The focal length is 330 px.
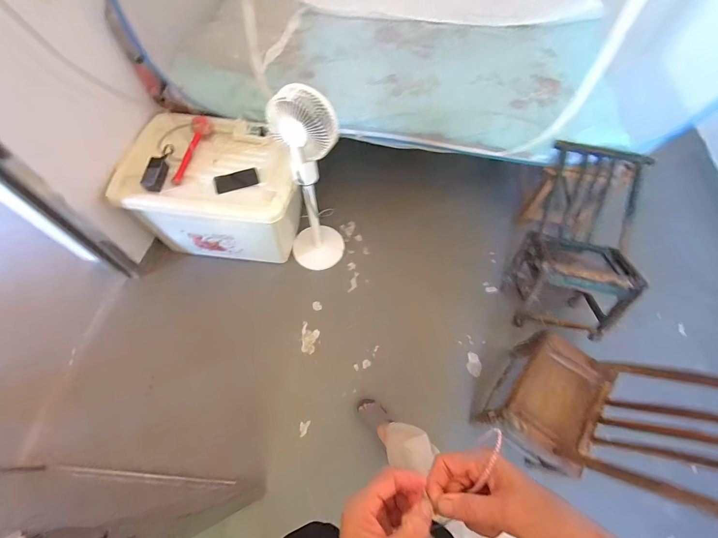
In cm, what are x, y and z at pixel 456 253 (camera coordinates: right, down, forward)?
(48.4, -7.5, 161.6)

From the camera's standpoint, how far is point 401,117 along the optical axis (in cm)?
151.8

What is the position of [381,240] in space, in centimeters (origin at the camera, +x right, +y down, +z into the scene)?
(11.7, -14.8, 170.8)

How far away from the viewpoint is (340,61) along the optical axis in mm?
1575

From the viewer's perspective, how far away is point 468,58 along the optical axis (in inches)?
62.38

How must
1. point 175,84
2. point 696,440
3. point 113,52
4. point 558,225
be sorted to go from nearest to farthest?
1. point 696,440
2. point 113,52
3. point 175,84
4. point 558,225

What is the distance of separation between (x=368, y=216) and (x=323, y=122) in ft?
2.40

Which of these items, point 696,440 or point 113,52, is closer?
point 696,440

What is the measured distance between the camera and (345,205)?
169.7cm

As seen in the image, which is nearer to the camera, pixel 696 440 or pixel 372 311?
pixel 696 440

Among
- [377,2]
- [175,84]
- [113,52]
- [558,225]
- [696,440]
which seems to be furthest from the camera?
[377,2]

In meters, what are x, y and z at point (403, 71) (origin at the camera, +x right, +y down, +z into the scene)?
(0.208, -0.920, 1.524)

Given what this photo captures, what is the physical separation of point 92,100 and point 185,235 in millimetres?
527

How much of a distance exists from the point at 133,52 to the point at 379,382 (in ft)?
5.51

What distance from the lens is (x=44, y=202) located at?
3.485 feet

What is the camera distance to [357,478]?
1326 mm

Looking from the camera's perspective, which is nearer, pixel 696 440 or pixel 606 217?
pixel 696 440

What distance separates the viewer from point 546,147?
1.35m

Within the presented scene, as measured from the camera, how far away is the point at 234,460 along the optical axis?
4.156ft

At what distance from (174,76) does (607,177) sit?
1.81 meters

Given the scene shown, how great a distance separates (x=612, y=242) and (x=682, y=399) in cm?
70.4

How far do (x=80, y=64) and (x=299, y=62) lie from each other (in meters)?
0.85

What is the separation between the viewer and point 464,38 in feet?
5.32
